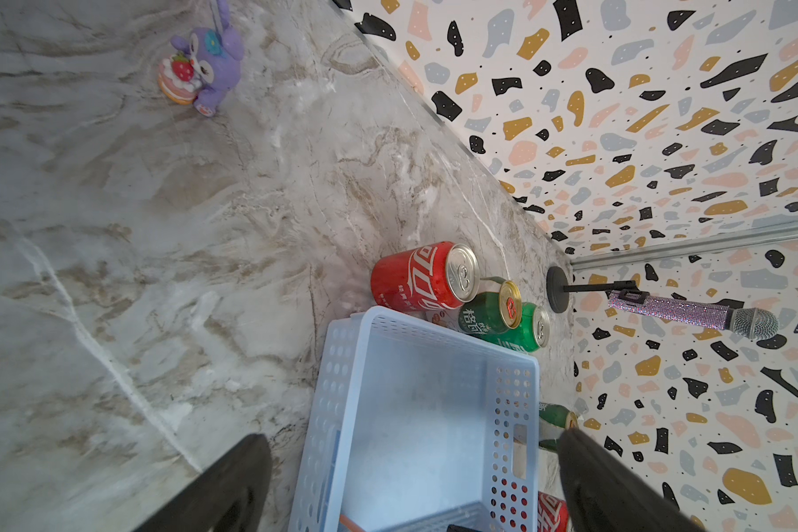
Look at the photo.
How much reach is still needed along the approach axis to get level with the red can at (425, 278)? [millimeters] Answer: 194 mm
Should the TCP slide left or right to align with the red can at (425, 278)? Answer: right
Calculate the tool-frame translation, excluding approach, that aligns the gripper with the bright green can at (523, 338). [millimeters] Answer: right 145 mm, then down 157 mm
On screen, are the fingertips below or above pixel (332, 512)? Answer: above
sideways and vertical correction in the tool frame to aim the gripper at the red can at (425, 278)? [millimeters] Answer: right 12 mm, then down 43 mm
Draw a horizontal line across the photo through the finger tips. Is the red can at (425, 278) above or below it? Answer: above
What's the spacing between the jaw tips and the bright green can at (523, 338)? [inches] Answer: 13.0 in
